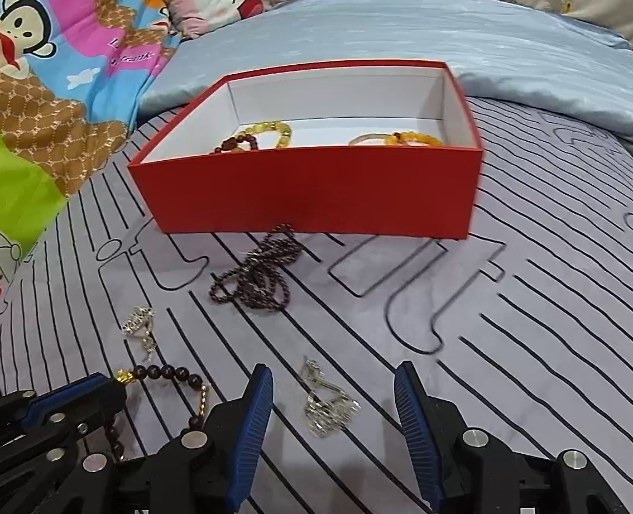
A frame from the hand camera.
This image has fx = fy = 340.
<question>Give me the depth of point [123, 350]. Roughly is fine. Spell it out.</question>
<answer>one hundred ninety-one millimetres</answer>
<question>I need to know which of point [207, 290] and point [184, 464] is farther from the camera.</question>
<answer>point [207, 290]</answer>
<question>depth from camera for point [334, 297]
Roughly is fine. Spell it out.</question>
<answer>one hundred ninety-five millimetres</answer>
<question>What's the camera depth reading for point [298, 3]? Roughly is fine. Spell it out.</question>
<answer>eight hundred forty-six millimetres</answer>
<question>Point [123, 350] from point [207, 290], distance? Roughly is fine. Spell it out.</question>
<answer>sixty-nine millimetres</answer>
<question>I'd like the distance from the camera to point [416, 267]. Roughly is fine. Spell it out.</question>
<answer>one hundred ninety-nine millimetres</answer>
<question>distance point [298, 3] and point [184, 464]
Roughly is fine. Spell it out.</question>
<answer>one thousand one hundred thirty-four millimetres</answer>
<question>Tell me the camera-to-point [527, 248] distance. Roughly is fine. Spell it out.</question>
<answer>one hundred ninety-four millimetres</answer>
